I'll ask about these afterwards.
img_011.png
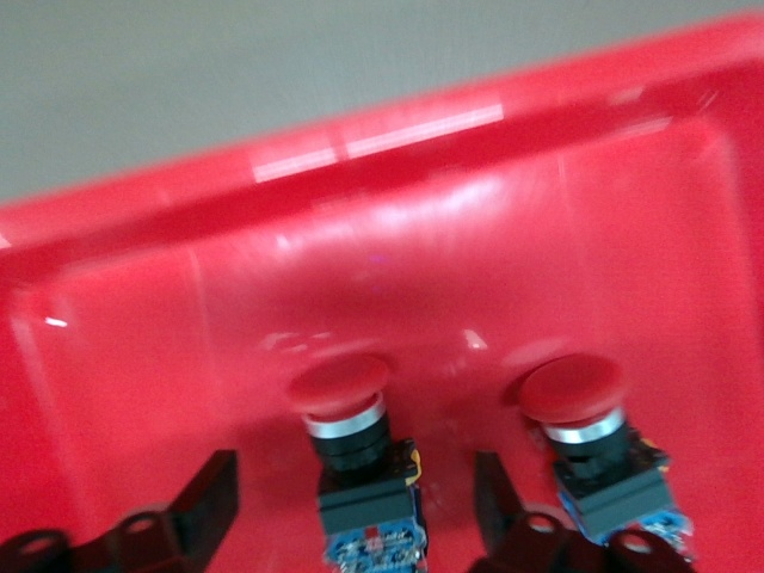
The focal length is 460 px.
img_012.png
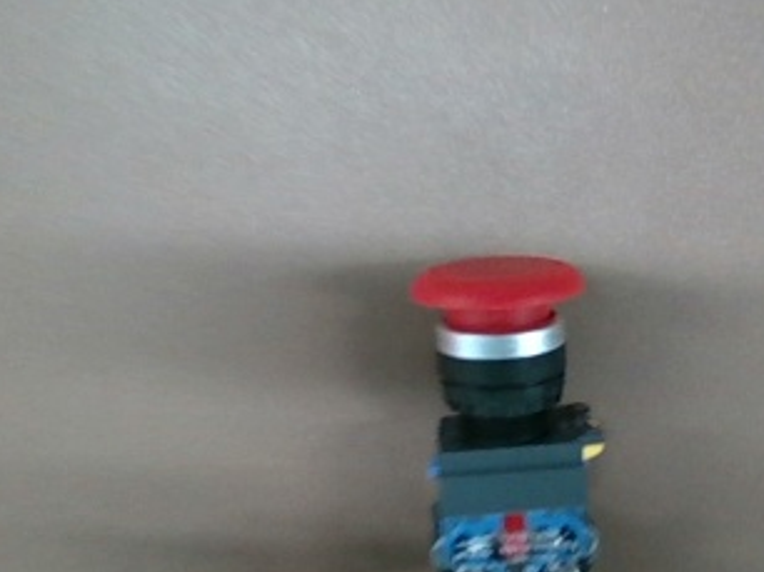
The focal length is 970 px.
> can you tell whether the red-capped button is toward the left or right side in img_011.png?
right
